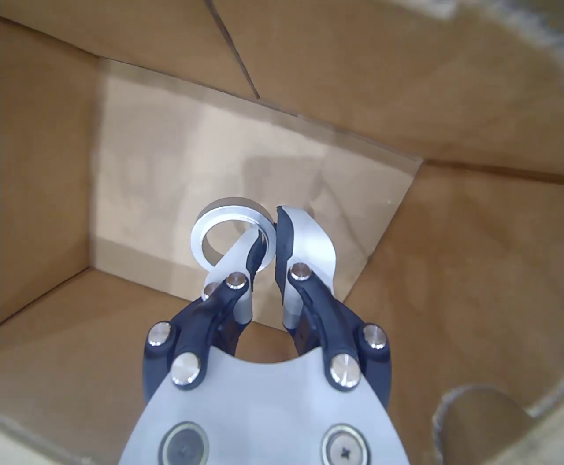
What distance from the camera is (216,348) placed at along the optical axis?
63 mm

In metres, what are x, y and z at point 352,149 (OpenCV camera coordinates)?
(0.066, -0.062, 0.174)

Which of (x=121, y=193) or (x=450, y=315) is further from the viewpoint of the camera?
(x=121, y=193)

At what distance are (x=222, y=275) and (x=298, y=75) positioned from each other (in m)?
0.095

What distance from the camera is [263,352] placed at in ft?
0.694

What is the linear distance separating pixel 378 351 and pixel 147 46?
6.92 inches

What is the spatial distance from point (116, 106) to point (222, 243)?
15.5cm

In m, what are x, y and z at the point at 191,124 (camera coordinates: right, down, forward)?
(-0.072, -0.085, 0.178)

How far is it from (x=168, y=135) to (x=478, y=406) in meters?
0.262

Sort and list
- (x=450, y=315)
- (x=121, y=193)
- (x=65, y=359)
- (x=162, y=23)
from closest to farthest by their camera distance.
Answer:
(x=162, y=23) → (x=450, y=315) → (x=65, y=359) → (x=121, y=193)

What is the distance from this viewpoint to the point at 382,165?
0.176 m

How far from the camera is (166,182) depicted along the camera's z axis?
0.196 meters

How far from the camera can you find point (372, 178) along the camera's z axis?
18.0cm

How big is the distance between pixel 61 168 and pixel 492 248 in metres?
0.305

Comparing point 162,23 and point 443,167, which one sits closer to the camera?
point 162,23

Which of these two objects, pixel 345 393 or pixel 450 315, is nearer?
pixel 345 393

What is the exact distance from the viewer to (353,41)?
52mm

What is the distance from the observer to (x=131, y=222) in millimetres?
212

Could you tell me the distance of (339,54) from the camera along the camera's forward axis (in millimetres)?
62

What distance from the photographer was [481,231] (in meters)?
0.104

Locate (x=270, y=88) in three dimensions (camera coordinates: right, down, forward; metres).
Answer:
(-0.003, -0.081, 0.124)

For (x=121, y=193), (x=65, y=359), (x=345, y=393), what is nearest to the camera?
(x=345, y=393)

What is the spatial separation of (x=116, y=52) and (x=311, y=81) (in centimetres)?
14.6
